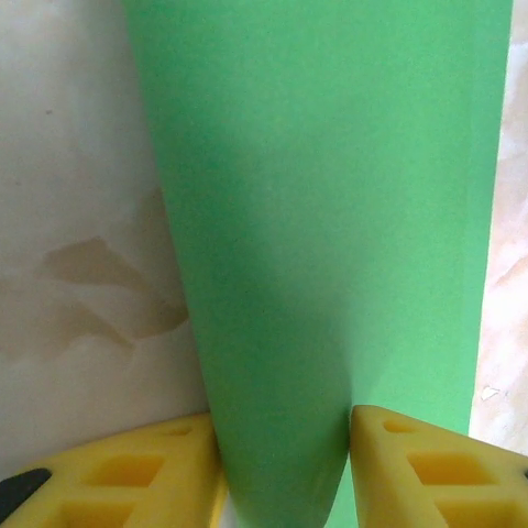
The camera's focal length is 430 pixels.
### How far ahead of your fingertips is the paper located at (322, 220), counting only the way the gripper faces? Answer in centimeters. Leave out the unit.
0.6

